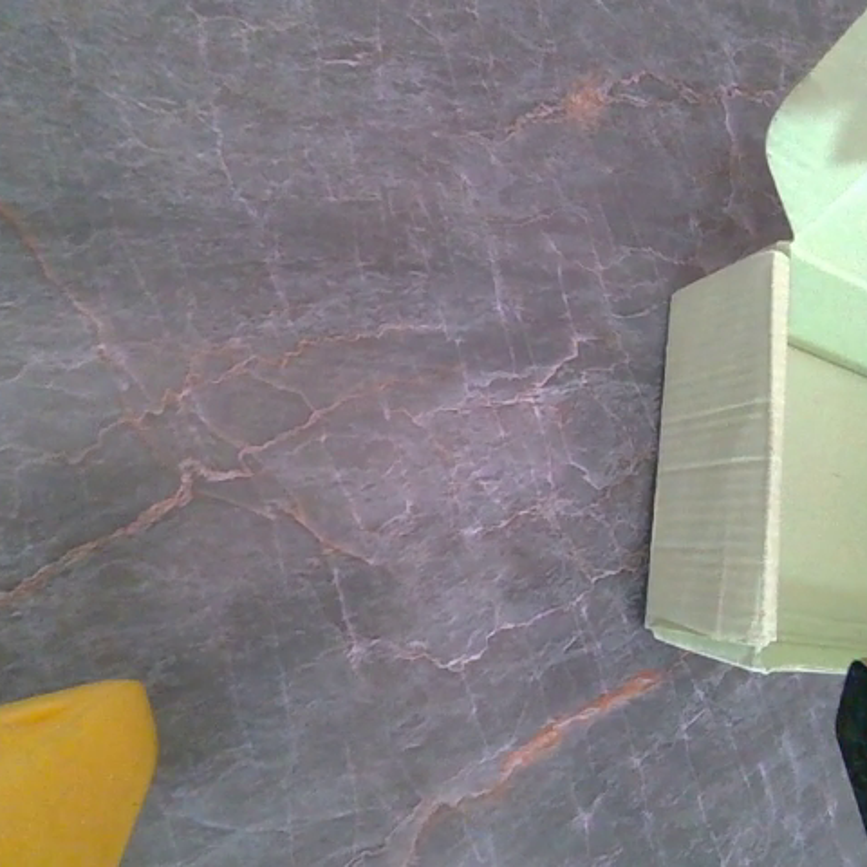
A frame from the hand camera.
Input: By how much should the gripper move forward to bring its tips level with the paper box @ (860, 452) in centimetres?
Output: approx. 15.9cm
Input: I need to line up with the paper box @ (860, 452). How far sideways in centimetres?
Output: right: 13.2cm
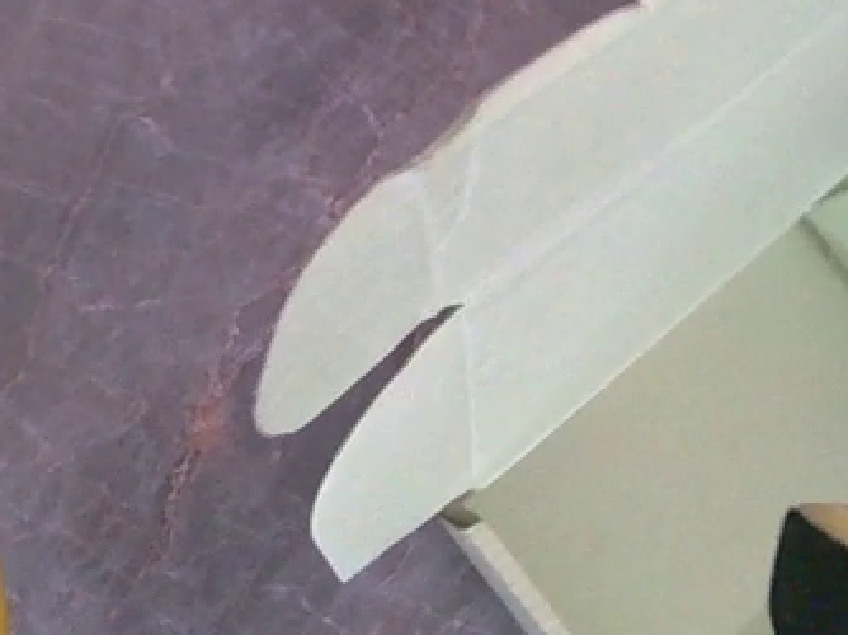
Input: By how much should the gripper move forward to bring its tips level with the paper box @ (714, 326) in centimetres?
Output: approx. 18.0cm
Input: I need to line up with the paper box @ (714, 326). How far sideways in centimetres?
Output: right: 9.8cm
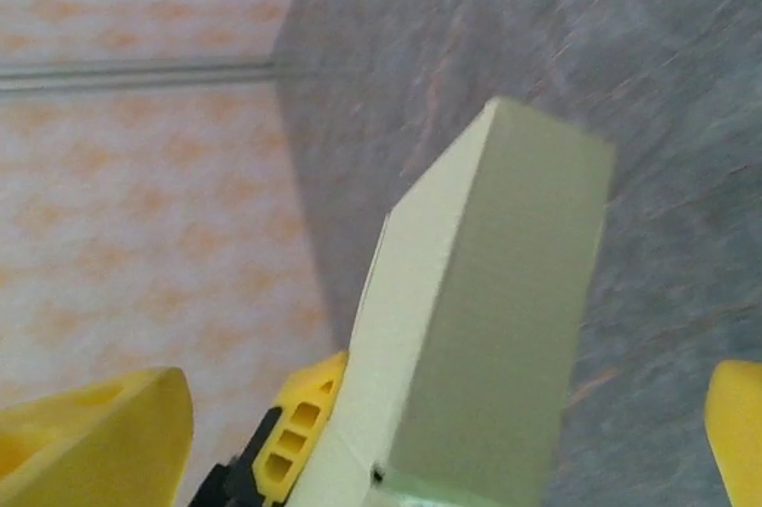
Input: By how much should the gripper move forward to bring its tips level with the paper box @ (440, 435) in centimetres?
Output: approx. 2.3cm
